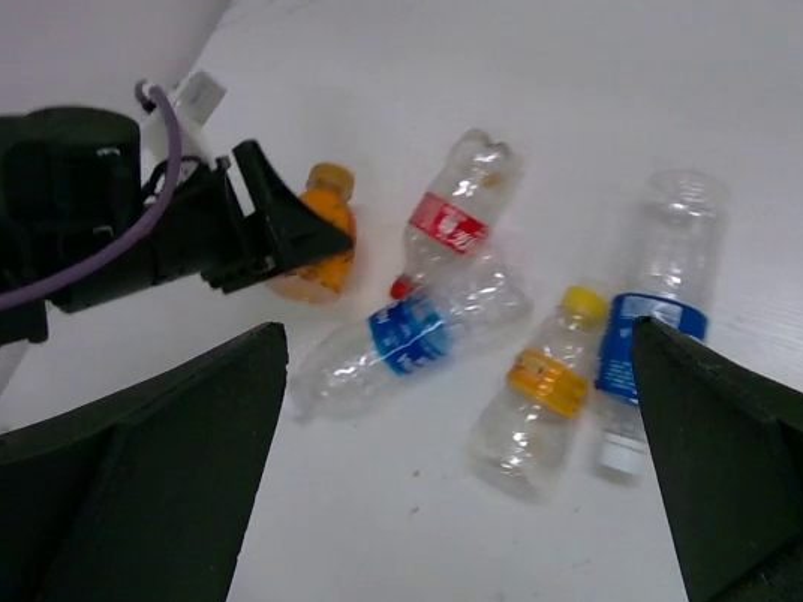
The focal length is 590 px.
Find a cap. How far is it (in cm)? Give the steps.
Location: (620, 454)
Opposite edges: (602, 447), (642, 461)
Apparent span = sqrt((642 - 602)^2 + (461 - 447)^2) = 42 px
Real span ≈ 2.6 cm
Distance from the camera = focal length * real span / apparent span = 590 * 2.6 / 42 = 36.5 cm
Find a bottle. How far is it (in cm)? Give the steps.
Location: (468, 195)
Opposite edges: (420, 203), (483, 241)
Apparent span = sqrt((483 - 420)^2 + (241 - 203)^2) = 74 px
Real span ≈ 6.0 cm
Distance from the camera = focal length * real span / apparent span = 590 * 6.0 / 74 = 47.8 cm
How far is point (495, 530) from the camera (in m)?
0.429
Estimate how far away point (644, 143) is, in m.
0.493
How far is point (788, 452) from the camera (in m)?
0.074
